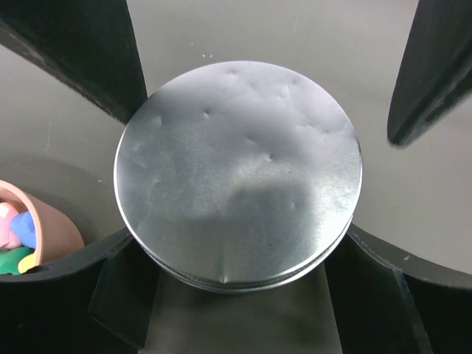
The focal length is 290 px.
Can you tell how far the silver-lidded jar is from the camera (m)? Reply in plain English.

Roughly 0.091m from the viewpoint.

